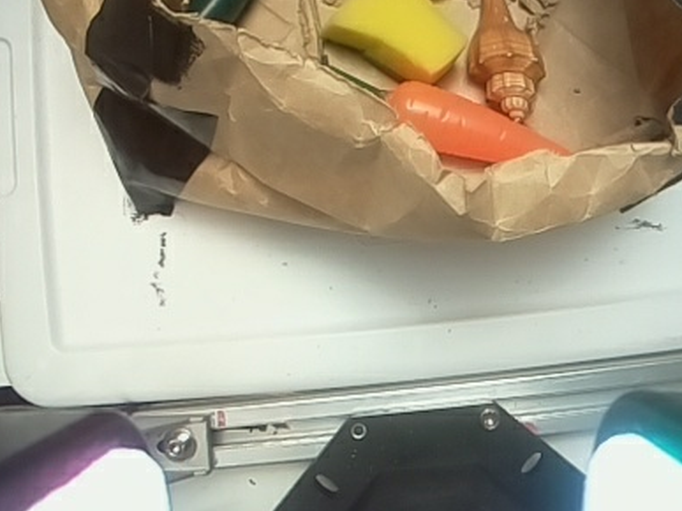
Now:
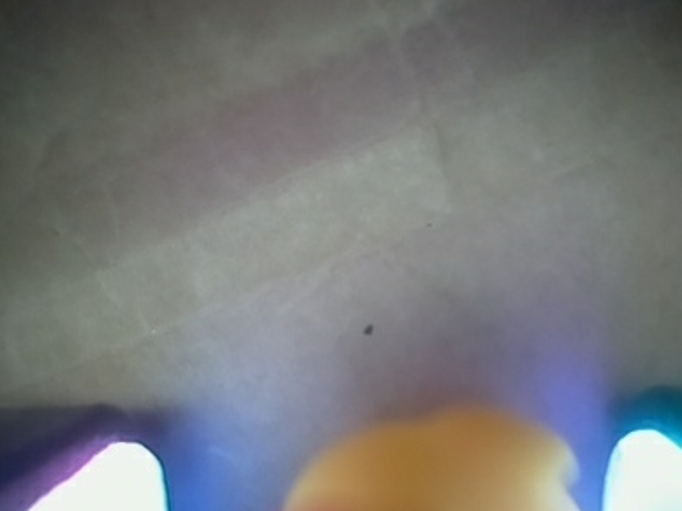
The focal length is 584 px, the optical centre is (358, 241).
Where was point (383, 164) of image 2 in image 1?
out of view
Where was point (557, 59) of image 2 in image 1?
out of view
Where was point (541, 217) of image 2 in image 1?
out of view
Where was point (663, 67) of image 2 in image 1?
out of view
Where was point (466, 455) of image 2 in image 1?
out of view
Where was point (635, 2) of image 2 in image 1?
out of view
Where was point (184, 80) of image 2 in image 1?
out of view
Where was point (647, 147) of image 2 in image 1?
out of view
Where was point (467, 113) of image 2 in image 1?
out of view
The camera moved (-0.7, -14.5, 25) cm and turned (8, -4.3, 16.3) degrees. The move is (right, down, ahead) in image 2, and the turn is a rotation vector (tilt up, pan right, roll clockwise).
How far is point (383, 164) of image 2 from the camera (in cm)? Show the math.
Same point in image 1: out of view, so can't triangulate
Depth ≈ 6.8 cm
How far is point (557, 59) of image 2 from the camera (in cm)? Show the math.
Same point in image 1: out of view, so can't triangulate
Depth ≈ 6.7 cm
